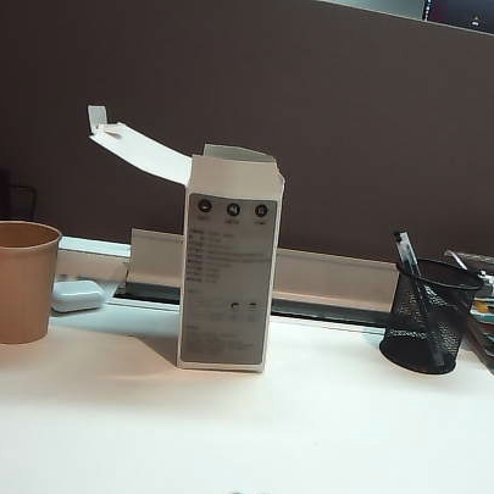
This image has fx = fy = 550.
<question>I'm curious how long the pen cup seen at <431, 305> is.</question>
<answer>around 0.124 m</answer>
<question>width of the pen cup seen at <431, 305>?</question>
<answer>around 0.076 m</answer>
<question>Can you tell how far the pen cup seen at <431, 305> is from the camera?</question>
<answer>around 0.553 m</answer>
